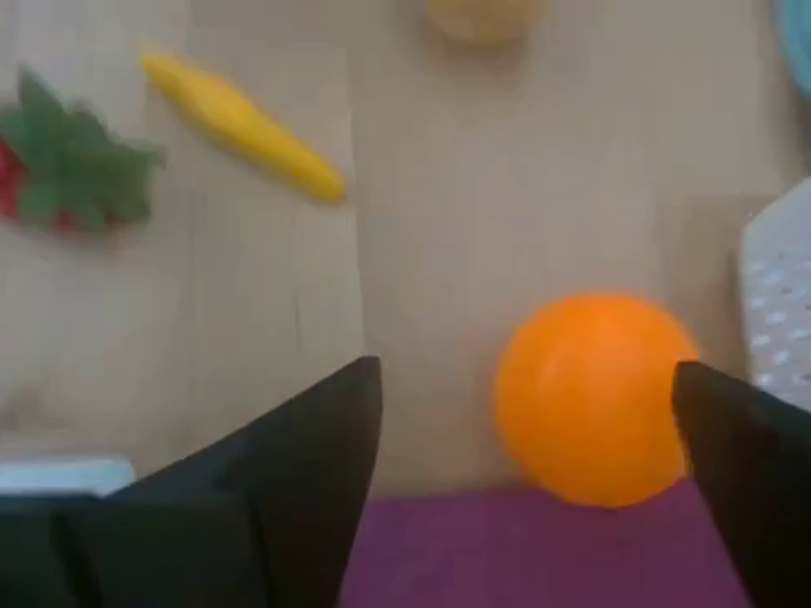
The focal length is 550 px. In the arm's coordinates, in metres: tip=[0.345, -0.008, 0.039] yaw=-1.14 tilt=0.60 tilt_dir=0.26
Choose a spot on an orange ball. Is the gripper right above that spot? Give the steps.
Orange ball: pixel (592, 355)
Spot straight below the gripper: (514, 398)
Offset right in the picture ~ 0.015 m
Offset up in the picture ~ 0.009 m
Picture right, in the arm's axes = (cos(yaw), sin(yaw)) = (cos(-1.14), sin(-1.14)) = (0.418, -0.909)
Picture up, in the arm's axes = (-sin(yaw), cos(yaw)) = (0.909, 0.418)
Move = offset right * picture right + offset up * picture up = 0.015 * (0.418, -0.909) + 0.009 * (0.909, 0.418) = (0.014, -0.010) m
New position = tip + move = (0.345, -0.008) + (0.014, -0.010) = (0.359, -0.018) m
Length of the move = sqrt(0.014**2 + (-0.010)**2) = 0.017 m
Lined up (within 0.02 m)? 0.017 < 0.02, so yes
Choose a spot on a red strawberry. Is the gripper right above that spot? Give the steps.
Red strawberry: pixel (54, 176)
Spot straight below the gripper: (514, 398)
Offset right in the picture ~ -0.111 m
Offset up in the picture ~ 0.051 m
Picture right, in the arm's axes = (cos(yaw), sin(yaw)) = (cos(-1.14), sin(-1.14)) = (0.418, -0.909)
Picture up, in the arm's axes = (-sin(yaw), cos(yaw)) = (0.909, 0.418)
Move = offset right * picture right + offset up * picture up = -0.111 * (0.418, -0.909) + 0.051 * (0.909, 0.418) = (0.000, 0.122) m
New position = tip + move = (0.345, -0.008) + (0.000, 0.122) = (0.345, 0.114) m
Length of the move = sqrt(0.000**2 + 0.122**2) = 0.122 m
Lined up (within 0.02 m)? 0.122 >= 0.02, so no
